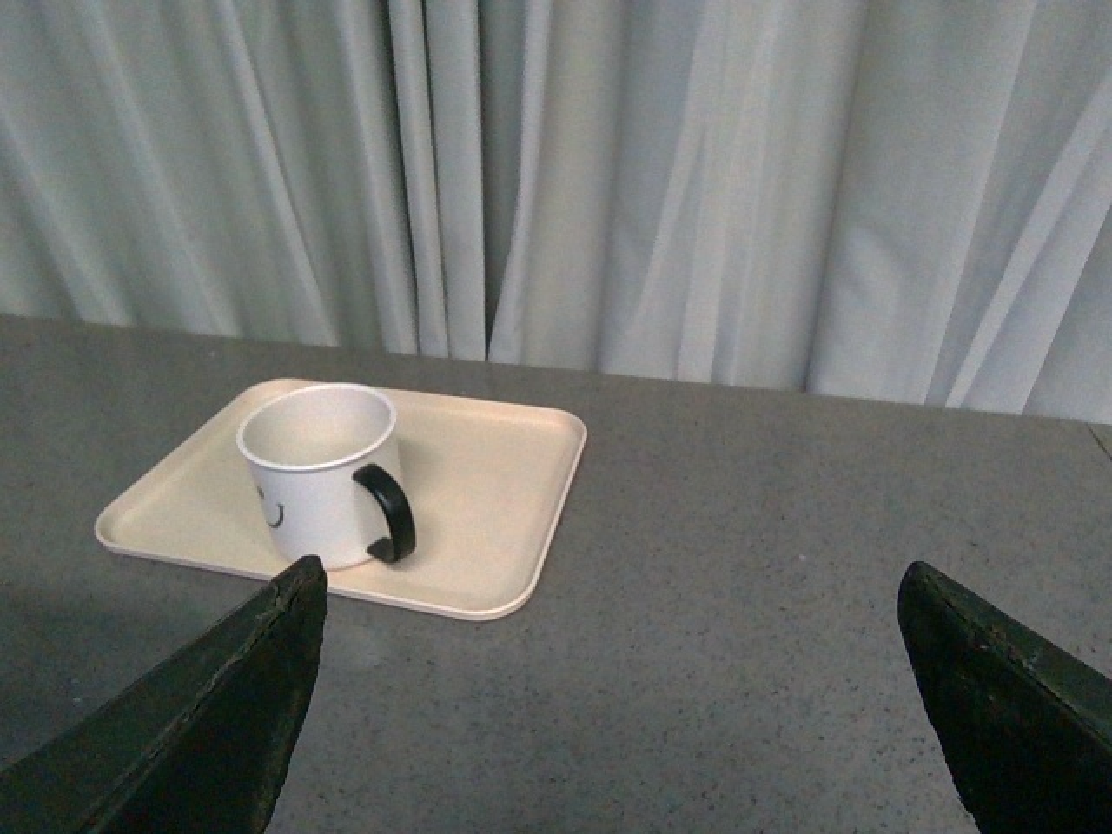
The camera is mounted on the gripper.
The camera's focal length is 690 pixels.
* **length (the mug):** 118 mm
* **the mug grip opening:** 83 mm
